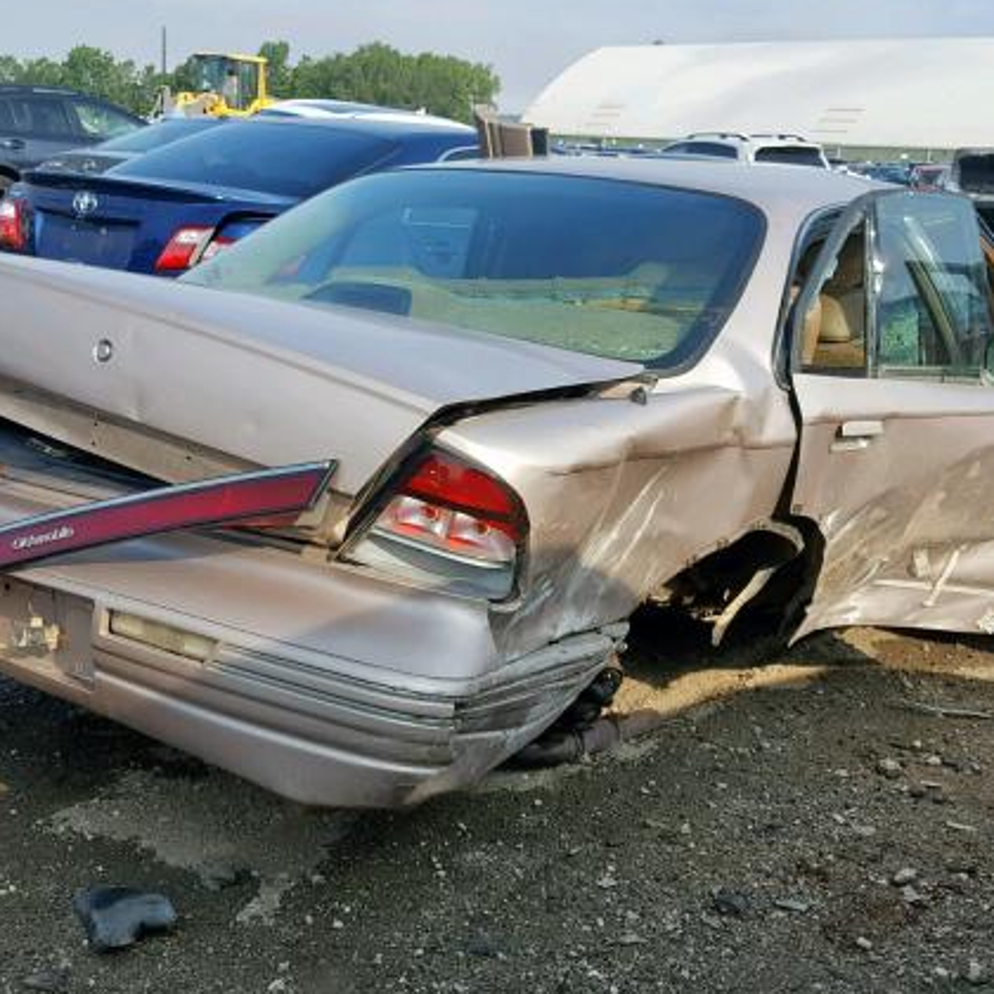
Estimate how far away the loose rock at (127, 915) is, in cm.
281.8
